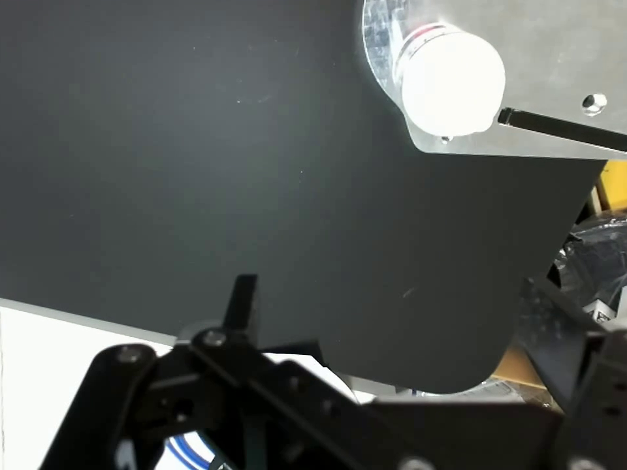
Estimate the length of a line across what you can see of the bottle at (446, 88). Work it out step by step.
Real size ~ 5.7 cm
Opposite edges: (427, 133), (470, 33)
Size in the image = sqrt((470 - 427)**2 + (133 - 33)**2) = 109 px
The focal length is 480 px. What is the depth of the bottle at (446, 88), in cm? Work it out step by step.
Depth = focal length * real size / size in the image = 480 * 5.7 / 109 = 25.1 cm
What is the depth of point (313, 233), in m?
0.42
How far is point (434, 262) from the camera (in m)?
0.42
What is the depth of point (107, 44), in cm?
36.6
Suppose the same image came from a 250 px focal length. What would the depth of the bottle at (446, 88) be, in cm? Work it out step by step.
Depth = focal length * real size / size in the image = 250 * 5.7 / 109 = 13.1 cm
